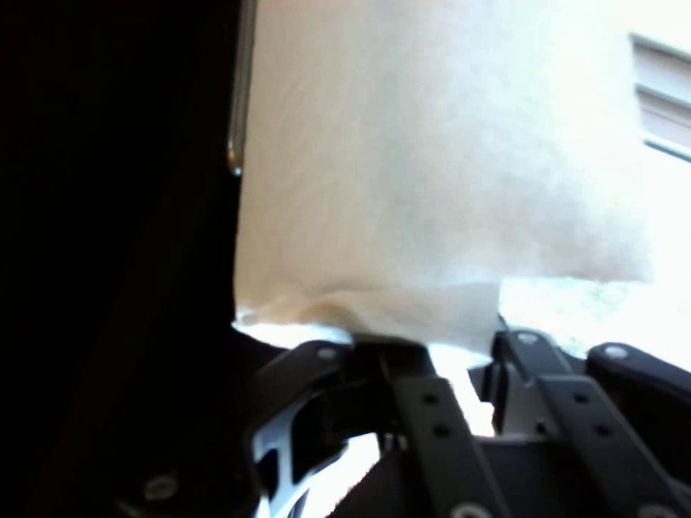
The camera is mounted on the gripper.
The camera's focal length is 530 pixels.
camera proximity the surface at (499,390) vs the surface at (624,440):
The surface at (624,440)
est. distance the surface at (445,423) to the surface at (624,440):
28 millimetres
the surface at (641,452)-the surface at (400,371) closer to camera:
The surface at (641,452)
